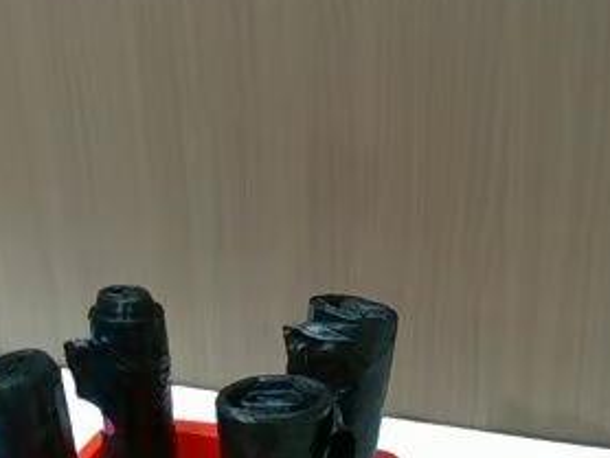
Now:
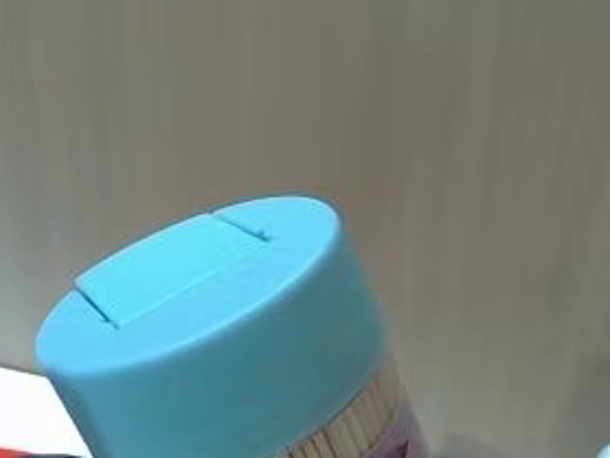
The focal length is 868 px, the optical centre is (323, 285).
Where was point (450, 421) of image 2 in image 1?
[556, 400]
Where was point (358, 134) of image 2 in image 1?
[465, 148]
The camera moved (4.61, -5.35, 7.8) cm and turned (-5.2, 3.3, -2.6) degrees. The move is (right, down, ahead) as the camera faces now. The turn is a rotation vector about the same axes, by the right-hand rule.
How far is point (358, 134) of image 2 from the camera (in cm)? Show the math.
Same point in image 1: (465, 148)
Lens distortion: small
Without the rotation = (465, 148) rotated by (5.2, -3.3, 2.6) degrees = (424, 73)
Disparity in x = 424 - 358 = 66 px
Pixels from centre = 424 - 323 = 101 px
Depth = (focal length * move right - pixels from centre * move ahead) / disparity = (868 * 4.61 - 101 * 7.8) / 66 = (4001.48 - 787.8) / 66 = 3213.68 / 66 = 48.7 cm
